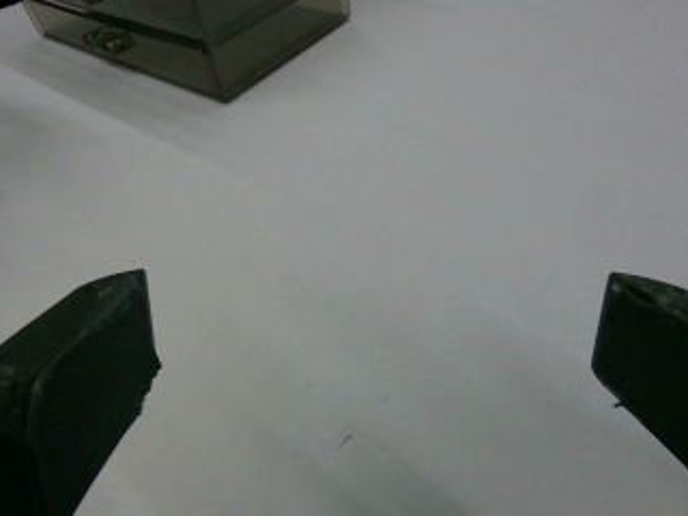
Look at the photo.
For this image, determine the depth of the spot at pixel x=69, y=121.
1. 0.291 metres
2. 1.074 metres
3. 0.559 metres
1. 0.291 metres
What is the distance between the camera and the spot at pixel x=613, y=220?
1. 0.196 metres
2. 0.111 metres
1. 0.196 metres
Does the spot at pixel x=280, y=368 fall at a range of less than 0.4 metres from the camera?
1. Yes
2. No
1. Yes
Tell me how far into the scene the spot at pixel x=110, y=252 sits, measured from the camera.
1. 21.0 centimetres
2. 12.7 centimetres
1. 21.0 centimetres
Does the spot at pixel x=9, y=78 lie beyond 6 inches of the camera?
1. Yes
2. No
1. Yes
